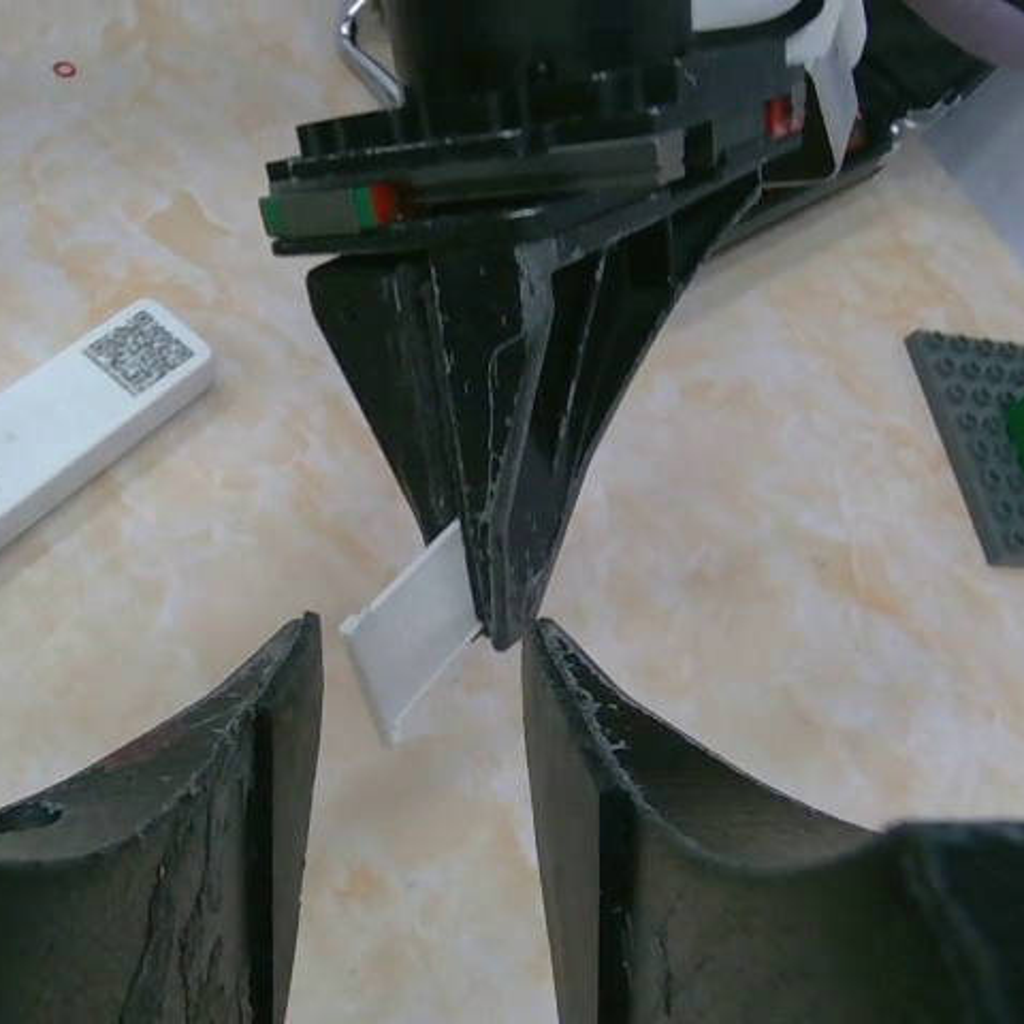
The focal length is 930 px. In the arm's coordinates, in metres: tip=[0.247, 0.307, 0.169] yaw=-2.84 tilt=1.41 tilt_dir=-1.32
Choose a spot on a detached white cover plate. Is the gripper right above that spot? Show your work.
Detached white cover plate: pixel (410, 630)
Where the gripper would land: (397, 678)
Offset right in the image ≈ 0.003 m
Offset up in the image ≈ 0.009 m
Image right, in the arm's axes = (cos(yaw), sin(yaw)) = (cos(-2.84), sin(-2.84)) = (-0.955, -0.297)
Image up, in the arm's axes = (-sin(yaw), cos(yaw)) = (0.297, -0.955)
Move = offset right × image right + offset up × image up = 0.003 × (-0.955, -0.297) + 0.009 × (0.297, -0.955) = (0.000, -0.009) m
Target = tip + move = (0.247, 0.307) + (0.000, -0.009) = (0.247, 0.298) m
Distance to move = √(0.000² + (-0.009)²) = 0.009 m
Lined up (within 0.02 m)? 0.009 < 0.02, so yes
